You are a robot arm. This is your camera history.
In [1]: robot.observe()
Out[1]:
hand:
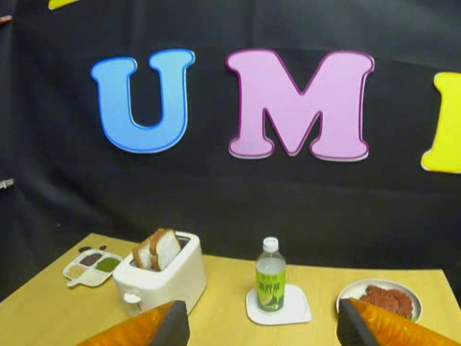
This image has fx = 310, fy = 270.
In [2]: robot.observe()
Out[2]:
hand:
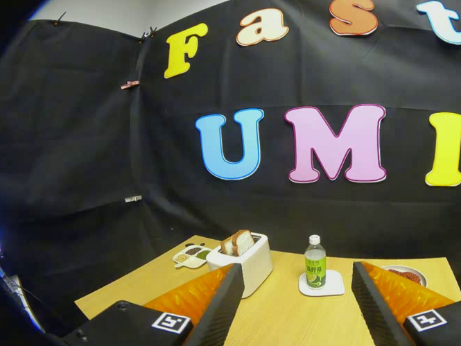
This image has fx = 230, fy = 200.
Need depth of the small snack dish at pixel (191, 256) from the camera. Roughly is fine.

approximately 0.92 m

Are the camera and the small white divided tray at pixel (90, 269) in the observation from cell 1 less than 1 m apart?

yep

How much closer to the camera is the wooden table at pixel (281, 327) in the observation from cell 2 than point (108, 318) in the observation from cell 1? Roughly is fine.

0.17 m

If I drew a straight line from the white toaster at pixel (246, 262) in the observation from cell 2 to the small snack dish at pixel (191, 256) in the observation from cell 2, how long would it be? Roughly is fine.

approximately 0.40 m

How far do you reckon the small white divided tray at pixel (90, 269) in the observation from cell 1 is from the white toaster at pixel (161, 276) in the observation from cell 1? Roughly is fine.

approximately 0.39 m

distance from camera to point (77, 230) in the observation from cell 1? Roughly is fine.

approximately 1.11 m

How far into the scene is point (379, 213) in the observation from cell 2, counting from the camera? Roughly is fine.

approximately 0.69 m

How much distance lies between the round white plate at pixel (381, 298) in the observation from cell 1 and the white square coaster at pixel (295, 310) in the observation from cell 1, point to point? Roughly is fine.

approximately 0.20 m

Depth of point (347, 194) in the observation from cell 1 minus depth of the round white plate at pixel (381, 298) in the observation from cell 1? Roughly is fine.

approximately 0.19 m

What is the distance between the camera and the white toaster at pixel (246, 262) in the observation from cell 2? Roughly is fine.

approximately 0.61 m

